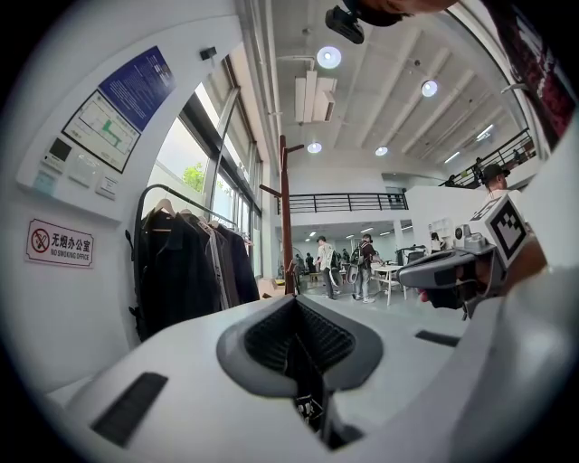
When the spot at 389,267 and the spot at 318,193 are compared by distance to the camera, the closer is the spot at 389,267.
The spot at 308,168 and the spot at 389,267 sit about 4.7 meters from each other.
Between the spot at 365,127 and the spot at 210,298, the lens is nearest to the spot at 210,298.
From the viewpoint of this photo, the spot at 320,218 is 5.2 meters away.
From where the picture was taken, the spot at 403,143 is about 4.7 meters away.
The spot at 308,168 has a depth from the camera of 5.4 meters.
